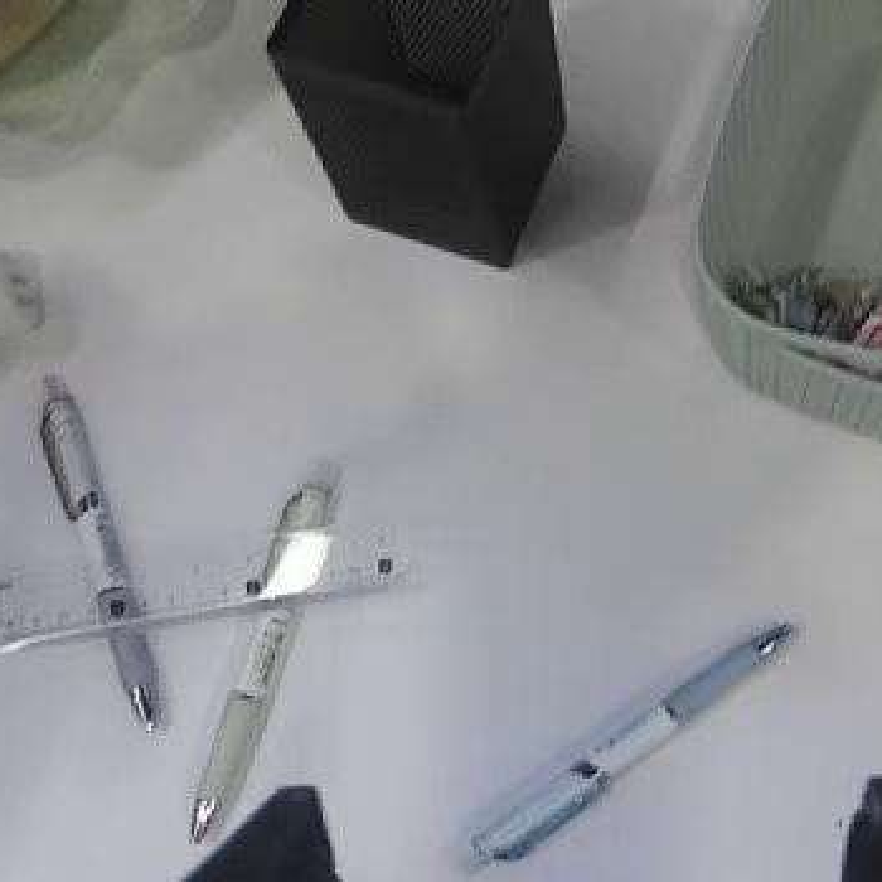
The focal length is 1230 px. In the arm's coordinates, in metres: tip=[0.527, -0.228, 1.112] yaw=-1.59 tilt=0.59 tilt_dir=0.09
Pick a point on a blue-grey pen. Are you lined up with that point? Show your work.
Blue-grey pen: pixel (585, 779)
Going straight down, the gripper lands at: (633, 775)
Error right in the picture ≈ -0.017 m
Error up in the picture ≈ -0.001 m
Picture right, in the arm's axes = (cos(yaw), sin(yaw)) = (cos(-1.59), sin(-1.59)) = (-0.019, -1.000)
Picture up, in the arm's axes = (-sin(yaw), cos(yaw)) = (1.000, -0.019)
Move = error right × picture right + error up × picture up = -0.017 × (-0.019, -1.000) + (-0.001) × (1.000, -0.019) = (-0.001, 0.017) m
Goal = tip + move = (0.527, -0.228) + (-0.001, 0.017) = (0.526, -0.211) m
Length of the move = √((-0.001)² + 0.017²) = 0.017 m
Lined up (within 0.02 m)? 0.017 < 0.02, so yes
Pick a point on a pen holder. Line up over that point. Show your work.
Pen holder: pixel (424, 99)
Going straight down, the gripper lands at: (633, 775)
Error right in the picture ≈ -0.063 m
Error up in the picture ≈ 0.216 m
Picture right, in the arm's axes = (cos(yaw), sin(yaw)) = (cos(-1.59), sin(-1.59)) = (-0.019, -1.000)
Picture up, in the arm's axes = (-sin(yaw), cos(yaw)) = (1.000, -0.019)
Move = error right × picture right + error up × picture up = -0.063 × (-0.019, -1.000) + 0.216 × (1.000, -0.019) = (0.217, 0.059) m
Goal = tip + move = (0.527, -0.228) + (0.217, 0.059) = (0.744, -0.169) m
Length of the move = √(0.217² + 0.059²) = 0.225 m
Already lined up (within 0.02 m)? 0.225 ≥ 0.02, so no
